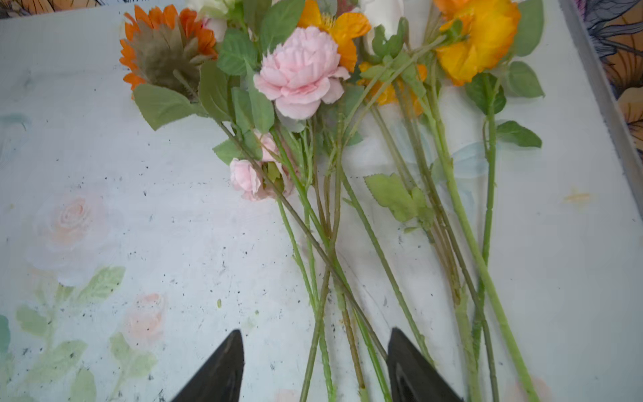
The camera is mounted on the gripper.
How far left/right must the TCP travel to sit in line with the stem at (436, 126)?
(A) 5 inches right (B) 5 inches left
Answer: A
How much approach distance remains between the fingertips and the stem at (436, 126)?
(A) 7 inches (B) 4 inches
Answer: A
Does pointing the jaws straight at the stem at (436, 126) require an upward or a downward shift in the gripper camera image?
(A) up (B) down
Answer: A
